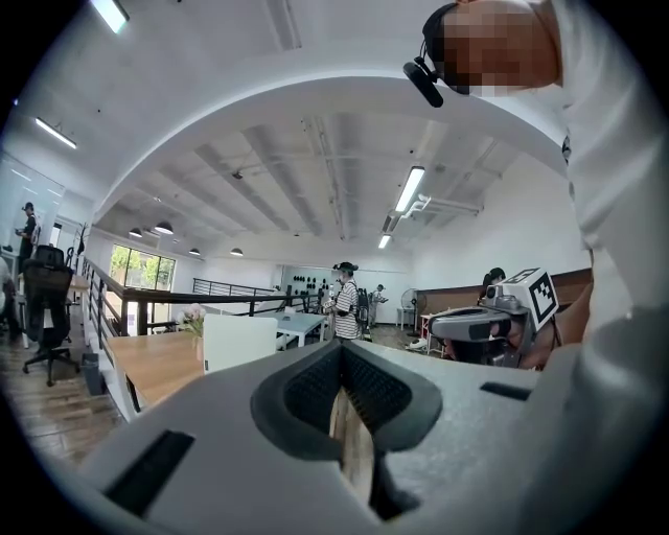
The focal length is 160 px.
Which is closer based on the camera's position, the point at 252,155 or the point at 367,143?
the point at 367,143

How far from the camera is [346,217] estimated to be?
4.74 m

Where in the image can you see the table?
(157, 359)

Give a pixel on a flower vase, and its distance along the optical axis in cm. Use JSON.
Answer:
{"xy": [193, 319], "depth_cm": 60.2}

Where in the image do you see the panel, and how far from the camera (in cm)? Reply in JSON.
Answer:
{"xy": [239, 343], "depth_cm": 45.3}

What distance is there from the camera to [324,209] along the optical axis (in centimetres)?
473.4

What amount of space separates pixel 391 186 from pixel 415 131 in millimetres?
1410

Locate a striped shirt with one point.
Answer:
(343,303)

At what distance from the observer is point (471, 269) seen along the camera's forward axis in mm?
2648

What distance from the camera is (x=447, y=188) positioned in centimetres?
256.3

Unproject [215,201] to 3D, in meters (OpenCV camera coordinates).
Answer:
(-4.067, -2.128, 4.328)

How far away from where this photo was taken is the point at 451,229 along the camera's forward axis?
3469 mm

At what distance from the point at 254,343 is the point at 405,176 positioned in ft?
11.24

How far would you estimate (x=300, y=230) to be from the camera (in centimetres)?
643.5

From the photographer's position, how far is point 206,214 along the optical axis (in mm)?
4974

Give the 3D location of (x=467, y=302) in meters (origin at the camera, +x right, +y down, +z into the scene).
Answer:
(2.767, 0.812, 2.724)

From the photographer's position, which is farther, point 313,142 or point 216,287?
point 216,287

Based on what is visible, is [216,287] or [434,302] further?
[216,287]

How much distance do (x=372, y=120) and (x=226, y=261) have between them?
7.51m

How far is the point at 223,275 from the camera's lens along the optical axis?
6263 millimetres

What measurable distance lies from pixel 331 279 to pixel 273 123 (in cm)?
512.2
